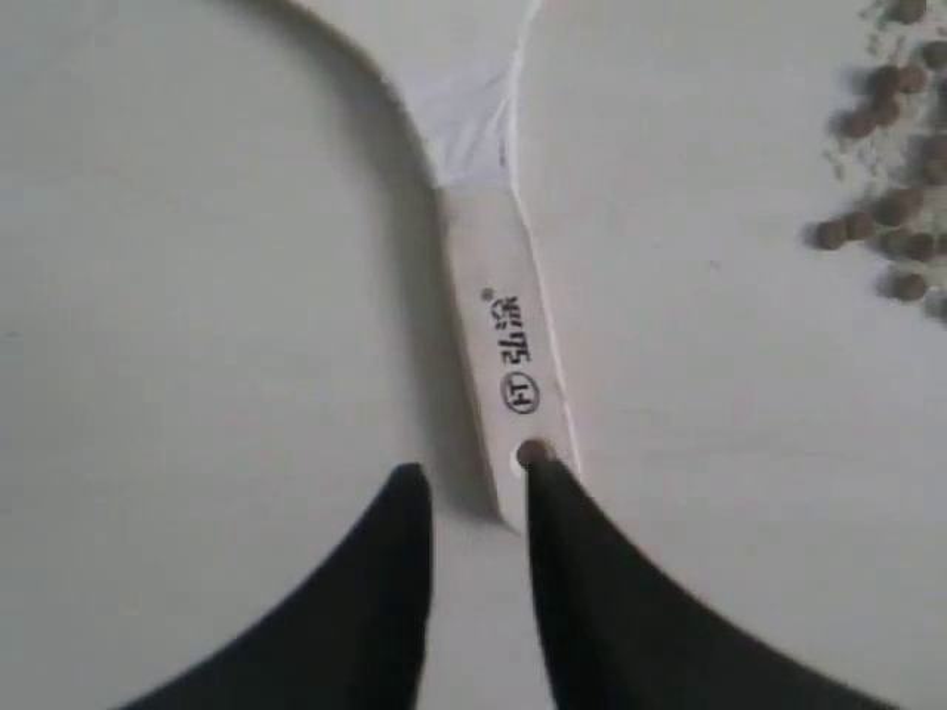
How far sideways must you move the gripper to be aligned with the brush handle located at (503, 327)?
7 mm to the right

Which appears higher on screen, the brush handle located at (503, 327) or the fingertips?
The brush handle located at (503, 327)

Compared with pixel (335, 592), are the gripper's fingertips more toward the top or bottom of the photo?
Top

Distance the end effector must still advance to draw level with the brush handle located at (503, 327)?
Approx. 79 mm

